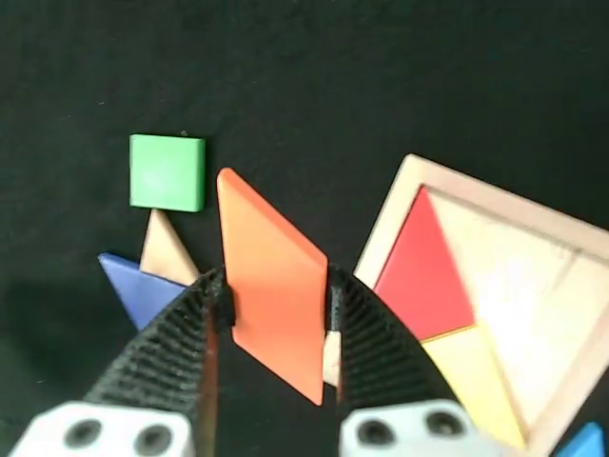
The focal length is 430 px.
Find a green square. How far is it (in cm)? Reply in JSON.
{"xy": [167, 164], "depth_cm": 21.1}
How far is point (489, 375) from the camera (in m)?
0.218
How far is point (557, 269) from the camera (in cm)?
20.2
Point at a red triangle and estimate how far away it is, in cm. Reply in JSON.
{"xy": [420, 285], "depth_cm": 21.2}
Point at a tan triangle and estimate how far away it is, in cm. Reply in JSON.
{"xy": [166, 259], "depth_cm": 22.8}
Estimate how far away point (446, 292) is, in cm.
21.1
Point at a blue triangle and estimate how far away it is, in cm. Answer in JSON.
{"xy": [145, 294], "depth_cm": 23.3}
